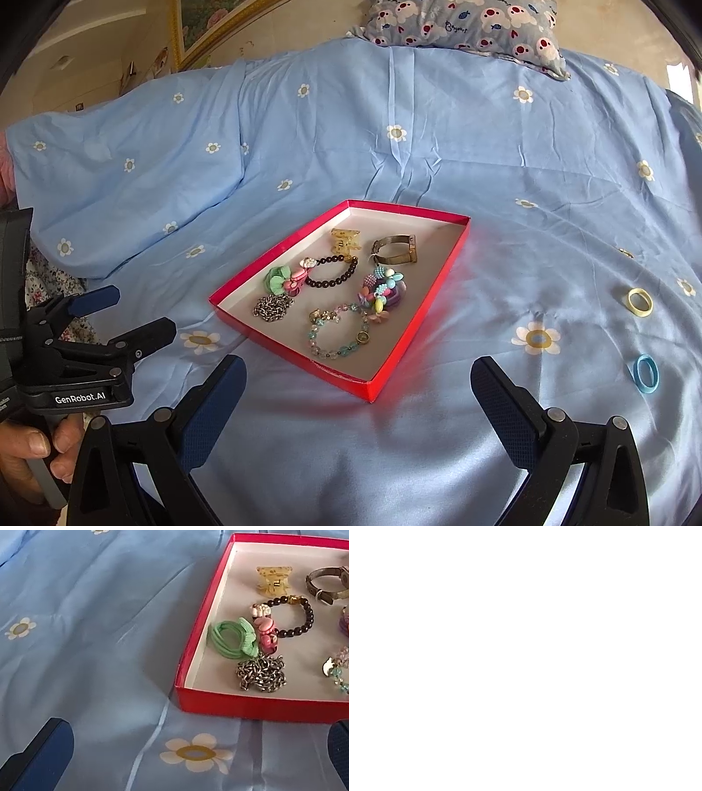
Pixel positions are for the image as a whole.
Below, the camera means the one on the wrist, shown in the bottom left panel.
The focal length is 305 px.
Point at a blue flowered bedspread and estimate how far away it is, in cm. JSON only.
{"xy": [116, 533], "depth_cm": 55.6}
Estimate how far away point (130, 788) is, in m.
0.16
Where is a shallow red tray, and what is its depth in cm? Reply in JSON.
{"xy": [313, 704], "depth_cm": 18.5}
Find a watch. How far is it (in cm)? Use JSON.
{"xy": [333, 582], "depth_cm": 34.2}
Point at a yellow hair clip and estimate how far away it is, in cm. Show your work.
Position in the image: (273, 579)
Endpoints: (274, 566), (274, 597)
Apparent size = 597 − 566 = 31 px
Real size ≈ 3.5 cm
Distance = focal length × real size / apparent size = 305 × 3.5 / 31 = 34.4 cm
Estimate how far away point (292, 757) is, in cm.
18.3
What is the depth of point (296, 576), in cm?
36.0
